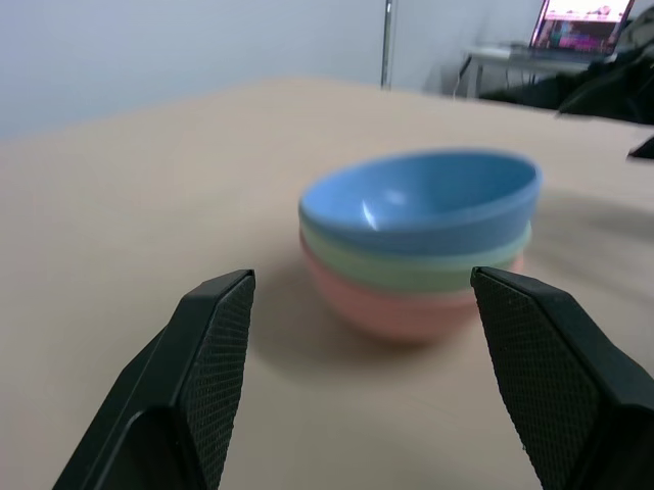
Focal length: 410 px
Point <240, 313> nearer to the lens than point <430, 354>?
Answer:
Yes
need distance point <554, 360> to point <538, 383>
I need it in mm. Reply in plain English.
Answer:
Close to 8 millimeters.
From the camera, how far is point <463, 237>? I need it in mm. Reply in plain English.
Answer:
Somewhere near 185 millimeters.
depth from camera for point <591, 291>
I need it in mm. Reply in plain English.
Answer:
Approximately 288 millimeters.
Depth to point <538, 383>, please. I need it in mm. Reply in plain English.
Answer:
73 millimeters.
Check: point <550, 440> nearer than 40 millimeters to camera?
Answer:
No
What's the range from the camera to point <554, 360>? I need it in mm. Reply in plain English.
Answer:
Estimated at 67 millimeters.
Roughly how far is point <591, 291> from point <240, 313> in the actual scene? I need it in mm. Reply in plain English.
Answer:
Roughly 288 millimeters in a straight line.
